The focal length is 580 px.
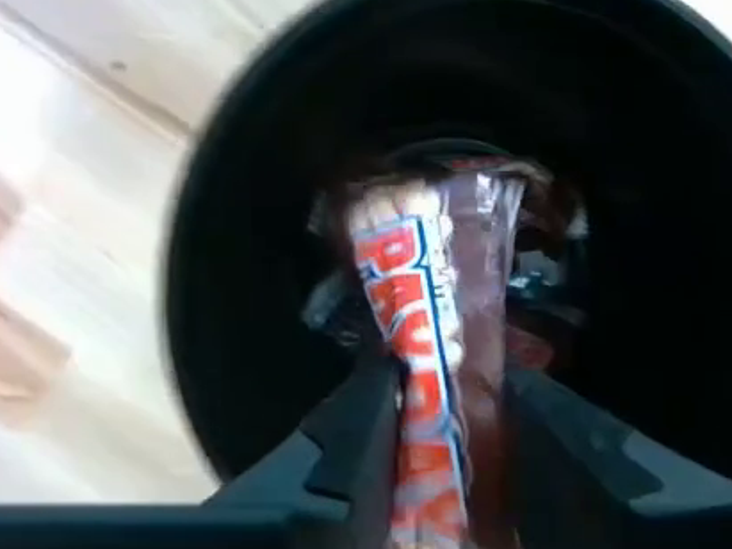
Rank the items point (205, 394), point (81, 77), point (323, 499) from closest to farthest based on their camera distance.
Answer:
point (323, 499) → point (205, 394) → point (81, 77)

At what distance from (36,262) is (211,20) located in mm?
121

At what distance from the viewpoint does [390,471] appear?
0.088m

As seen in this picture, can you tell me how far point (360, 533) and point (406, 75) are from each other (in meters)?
0.126

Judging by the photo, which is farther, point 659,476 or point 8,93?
point 8,93

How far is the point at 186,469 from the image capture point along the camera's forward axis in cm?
24.6

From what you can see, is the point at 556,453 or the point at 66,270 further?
the point at 66,270

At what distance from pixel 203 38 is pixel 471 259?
0.179 meters

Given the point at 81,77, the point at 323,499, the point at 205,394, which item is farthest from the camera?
the point at 81,77

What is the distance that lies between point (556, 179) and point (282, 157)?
0.329 ft

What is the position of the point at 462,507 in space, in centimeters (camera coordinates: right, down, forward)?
(1.6, 3.9, 9.5)

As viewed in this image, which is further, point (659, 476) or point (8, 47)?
point (8, 47)

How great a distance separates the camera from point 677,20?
0.386 ft

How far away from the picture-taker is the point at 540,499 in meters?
0.078

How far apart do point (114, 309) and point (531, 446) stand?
0.681ft

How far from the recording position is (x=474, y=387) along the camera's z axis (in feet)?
0.328

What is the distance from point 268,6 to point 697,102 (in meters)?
0.170

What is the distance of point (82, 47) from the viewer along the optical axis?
24.0 cm

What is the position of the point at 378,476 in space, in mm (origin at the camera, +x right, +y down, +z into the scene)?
(2, 26, 75)

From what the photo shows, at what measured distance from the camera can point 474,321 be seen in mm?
105

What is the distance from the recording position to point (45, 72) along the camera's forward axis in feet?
0.792

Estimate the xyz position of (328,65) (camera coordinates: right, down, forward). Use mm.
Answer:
(-8, -49, 136)

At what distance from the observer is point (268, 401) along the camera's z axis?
0.152m
